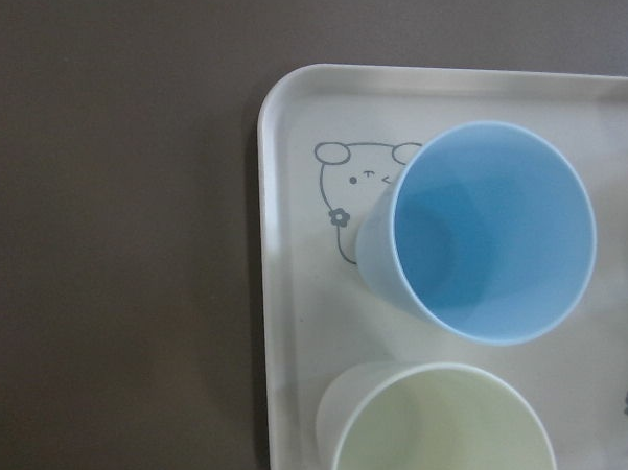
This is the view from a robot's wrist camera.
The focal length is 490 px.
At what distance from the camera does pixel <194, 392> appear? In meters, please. 0.222 m
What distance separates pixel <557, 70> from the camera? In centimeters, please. 28.0 cm
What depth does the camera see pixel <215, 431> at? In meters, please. 0.221 m
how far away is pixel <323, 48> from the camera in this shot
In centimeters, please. 25.7 cm
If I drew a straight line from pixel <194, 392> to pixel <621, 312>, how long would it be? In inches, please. 9.0 in
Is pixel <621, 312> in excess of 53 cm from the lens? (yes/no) no
